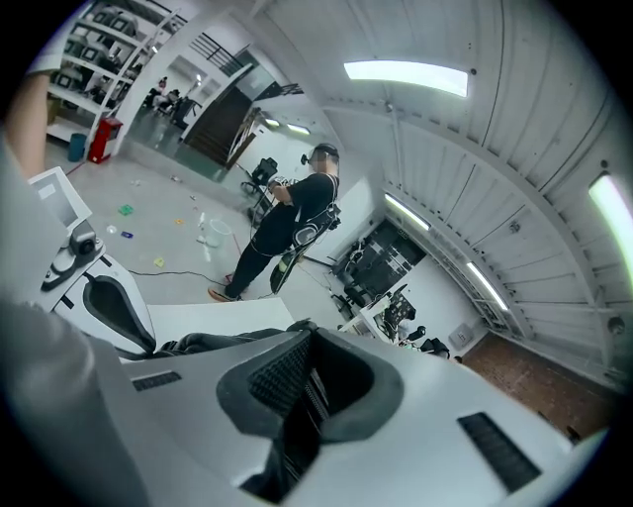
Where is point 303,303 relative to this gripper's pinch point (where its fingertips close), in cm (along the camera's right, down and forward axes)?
(-19.2, 64.5, 211.7)

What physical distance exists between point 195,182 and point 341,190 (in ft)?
9.170

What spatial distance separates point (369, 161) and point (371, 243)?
2.348 metres

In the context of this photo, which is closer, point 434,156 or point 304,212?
point 304,212

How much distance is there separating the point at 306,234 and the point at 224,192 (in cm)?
248.7

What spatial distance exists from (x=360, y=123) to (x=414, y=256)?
349.1cm

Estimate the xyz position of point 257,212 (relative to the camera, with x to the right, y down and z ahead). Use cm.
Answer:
(-122.7, -95.6, 293.7)

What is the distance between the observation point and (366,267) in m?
4.325

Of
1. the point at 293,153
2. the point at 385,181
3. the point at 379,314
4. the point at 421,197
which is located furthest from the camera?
the point at 293,153

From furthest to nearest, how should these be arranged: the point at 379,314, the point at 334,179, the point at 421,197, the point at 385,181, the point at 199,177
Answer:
the point at 385,181 → the point at 421,197 → the point at 199,177 → the point at 379,314 → the point at 334,179

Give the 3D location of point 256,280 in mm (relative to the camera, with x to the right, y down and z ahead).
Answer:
(-730, 280, 1749)

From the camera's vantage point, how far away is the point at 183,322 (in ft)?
0.878

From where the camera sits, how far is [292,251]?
41.74 inches

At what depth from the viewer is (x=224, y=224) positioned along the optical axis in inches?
63.85

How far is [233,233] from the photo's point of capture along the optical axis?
6.881ft

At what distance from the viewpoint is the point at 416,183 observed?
7.557 ft

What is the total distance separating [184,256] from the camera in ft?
3.749

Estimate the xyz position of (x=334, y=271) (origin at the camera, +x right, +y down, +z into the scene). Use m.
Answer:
(0.581, 0.433, 4.596)

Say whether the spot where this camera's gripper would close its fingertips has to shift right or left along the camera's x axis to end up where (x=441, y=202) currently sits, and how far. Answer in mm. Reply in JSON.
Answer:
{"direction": "right", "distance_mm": 2215}

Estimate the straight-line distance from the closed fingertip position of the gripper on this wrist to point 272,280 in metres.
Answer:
1.091

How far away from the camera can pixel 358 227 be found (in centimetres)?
402.6

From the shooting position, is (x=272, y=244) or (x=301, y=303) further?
(x=301, y=303)

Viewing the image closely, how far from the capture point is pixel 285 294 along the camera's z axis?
81.53 inches

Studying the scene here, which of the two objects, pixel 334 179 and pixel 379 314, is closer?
pixel 334 179

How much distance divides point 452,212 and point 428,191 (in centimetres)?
55.9

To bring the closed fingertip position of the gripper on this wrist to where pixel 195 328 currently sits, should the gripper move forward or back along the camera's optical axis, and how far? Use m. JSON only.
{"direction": "forward", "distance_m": 0.176}

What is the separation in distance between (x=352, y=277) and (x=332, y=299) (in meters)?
1.572
